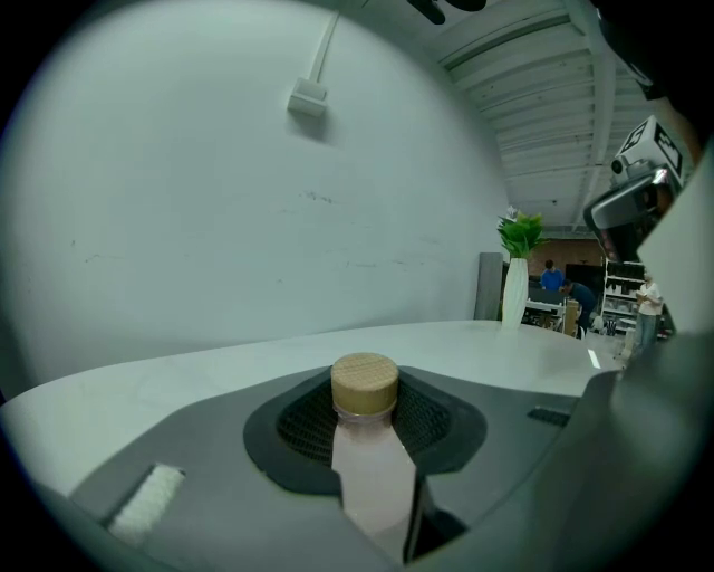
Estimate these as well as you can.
Q1. Is the separation between the surface at (x=434, y=171) and the camera under 350 millimetres? Write 1 for yes and 0 for no.
A1. 0

Q2. Which is nearer to us in this shot, the surface at (x=249, y=375) or the surface at (x=374, y=208)?
A2. the surface at (x=249, y=375)

Q3. For the surface at (x=385, y=181) and the surface at (x=311, y=135), which is farther from the camera?
A3. the surface at (x=385, y=181)

Q4. what is distance of the surface at (x=250, y=368) to the camera
Measure in mm. A rough figure will do. Don't use digits.
A4. one hundred eighty-six millimetres

Q5. Distance of the surface at (x=383, y=242) from the lens? Measure in mm. A rough figure will do. Don't use digits.
A5. four hundred fifty millimetres

